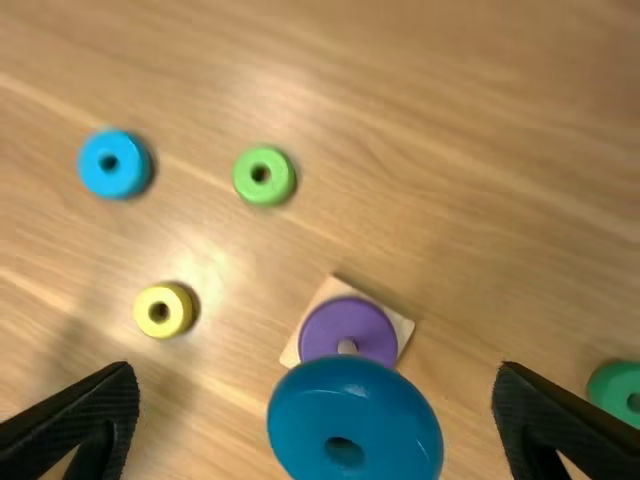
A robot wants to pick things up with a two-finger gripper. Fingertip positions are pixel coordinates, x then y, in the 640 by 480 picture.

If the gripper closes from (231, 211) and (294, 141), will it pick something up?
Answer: Yes

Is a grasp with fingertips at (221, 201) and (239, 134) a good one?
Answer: No

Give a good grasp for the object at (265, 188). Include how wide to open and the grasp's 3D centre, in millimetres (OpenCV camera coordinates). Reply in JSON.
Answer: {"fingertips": [[234, 206], [296, 151]], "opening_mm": 74, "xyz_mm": [-42, -56, 344]}

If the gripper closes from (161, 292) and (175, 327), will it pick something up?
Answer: No

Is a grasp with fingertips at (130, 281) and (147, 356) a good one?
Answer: No

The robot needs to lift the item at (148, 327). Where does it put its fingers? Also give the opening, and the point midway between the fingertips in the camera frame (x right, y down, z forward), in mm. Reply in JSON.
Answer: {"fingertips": [[159, 272], [178, 347]], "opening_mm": 69, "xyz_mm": [-128, 60, 343]}

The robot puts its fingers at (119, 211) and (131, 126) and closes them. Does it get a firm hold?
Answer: Yes

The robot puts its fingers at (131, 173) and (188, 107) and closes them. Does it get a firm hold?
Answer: No

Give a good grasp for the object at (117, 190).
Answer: [[102, 208], [138, 126]]

